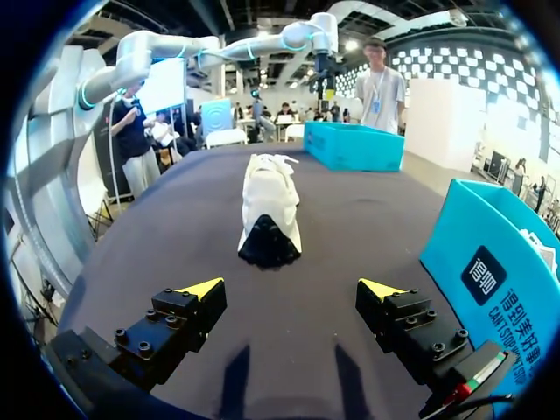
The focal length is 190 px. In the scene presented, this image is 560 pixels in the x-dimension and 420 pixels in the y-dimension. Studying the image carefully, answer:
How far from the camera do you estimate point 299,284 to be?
0.714 ft

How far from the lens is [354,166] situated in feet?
1.897

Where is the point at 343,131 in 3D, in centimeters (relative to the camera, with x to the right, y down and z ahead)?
(15.6, -25.4, 50.6)

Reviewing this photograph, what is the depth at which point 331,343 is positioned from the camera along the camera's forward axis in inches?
5.92

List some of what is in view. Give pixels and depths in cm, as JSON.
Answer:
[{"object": "shoe", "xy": [269, 214], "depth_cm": 21.0}]

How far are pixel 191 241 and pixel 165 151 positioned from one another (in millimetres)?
3619

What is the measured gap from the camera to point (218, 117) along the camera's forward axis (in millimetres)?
2811

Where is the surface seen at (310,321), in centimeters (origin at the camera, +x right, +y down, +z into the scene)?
(1.9, 11.5, 17.4)

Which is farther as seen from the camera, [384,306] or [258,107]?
[258,107]

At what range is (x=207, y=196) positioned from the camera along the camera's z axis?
424mm

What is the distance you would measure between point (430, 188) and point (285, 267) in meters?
0.567

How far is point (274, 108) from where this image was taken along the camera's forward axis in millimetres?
5839

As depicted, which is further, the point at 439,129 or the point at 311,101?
the point at 311,101

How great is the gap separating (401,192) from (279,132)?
13.587 ft

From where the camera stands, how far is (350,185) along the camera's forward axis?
1.564 feet

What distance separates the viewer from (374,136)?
0.527m

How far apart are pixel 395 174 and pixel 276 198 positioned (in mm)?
563

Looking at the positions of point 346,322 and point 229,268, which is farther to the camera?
point 229,268
